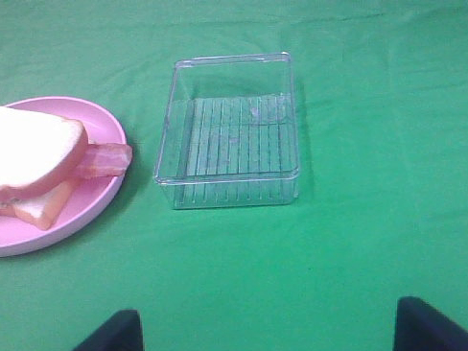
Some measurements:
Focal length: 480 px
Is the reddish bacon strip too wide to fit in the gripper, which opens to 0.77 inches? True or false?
true
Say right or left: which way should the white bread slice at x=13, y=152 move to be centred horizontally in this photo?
right
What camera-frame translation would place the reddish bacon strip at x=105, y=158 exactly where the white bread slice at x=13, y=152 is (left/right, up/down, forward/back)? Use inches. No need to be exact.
left 3 inches, up 0 inches, back 1 inch
